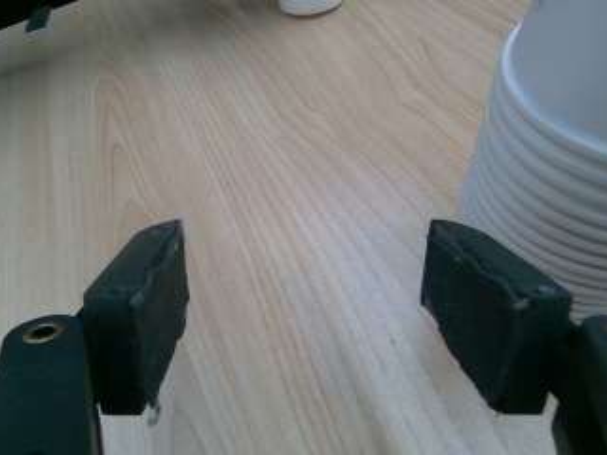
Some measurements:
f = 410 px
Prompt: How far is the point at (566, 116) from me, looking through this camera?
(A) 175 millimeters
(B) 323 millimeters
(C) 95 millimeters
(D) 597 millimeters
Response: (C) 95 millimeters

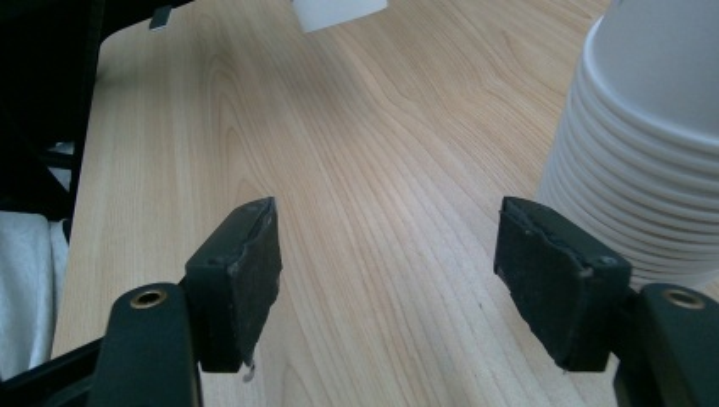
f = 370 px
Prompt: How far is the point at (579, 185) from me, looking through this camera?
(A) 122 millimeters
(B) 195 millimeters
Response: (A) 122 millimeters

